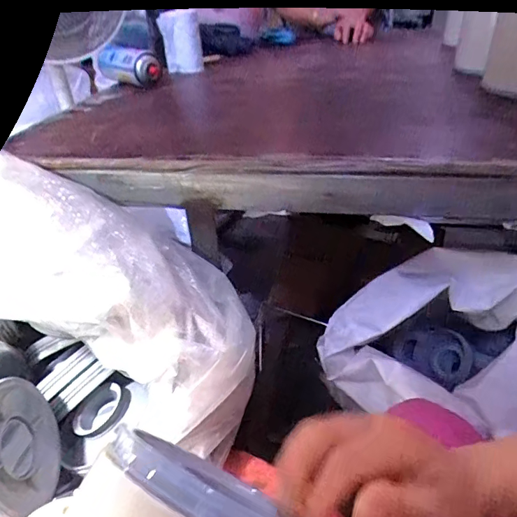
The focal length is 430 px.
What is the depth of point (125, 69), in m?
0.837
